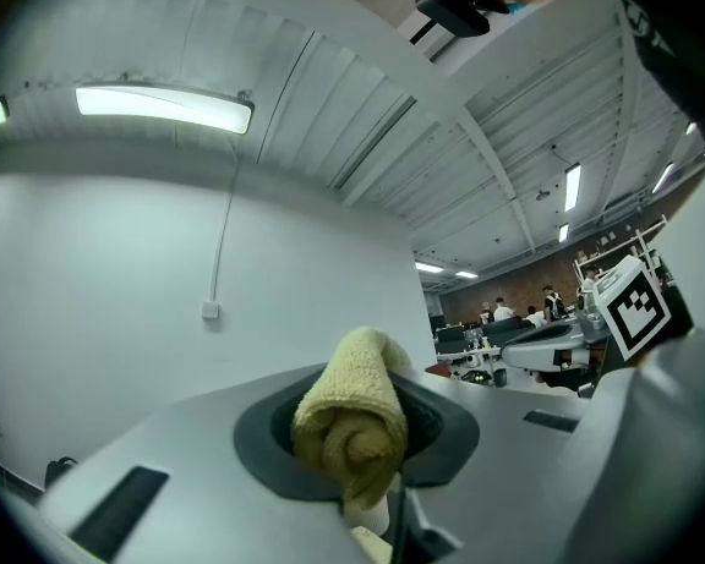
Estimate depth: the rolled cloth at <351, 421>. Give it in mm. About 65 mm
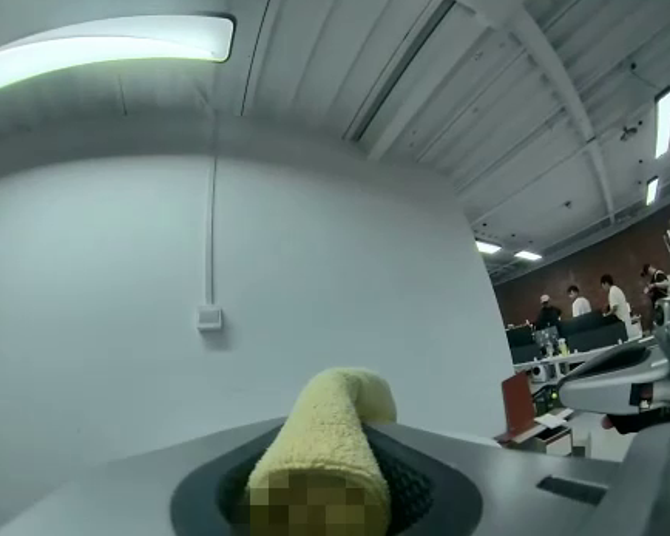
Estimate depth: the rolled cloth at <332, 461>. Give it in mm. About 56 mm
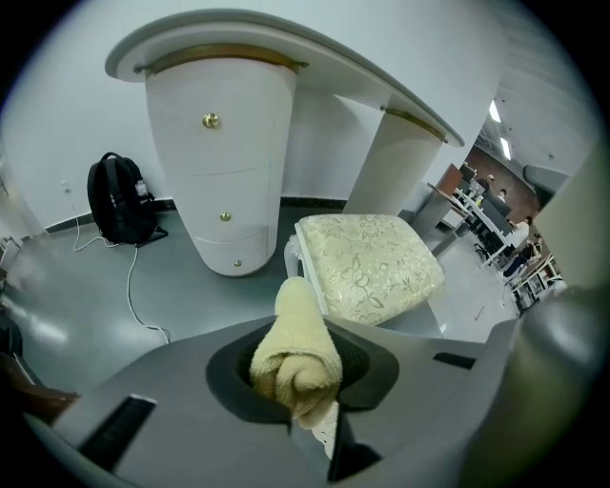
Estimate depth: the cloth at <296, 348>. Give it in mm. About 62 mm
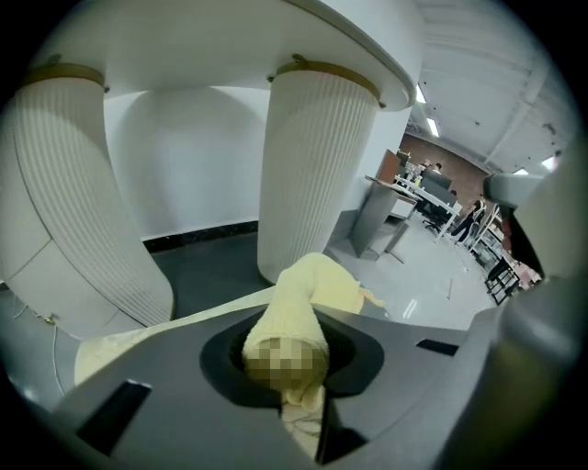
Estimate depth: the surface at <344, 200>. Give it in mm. About 400 mm
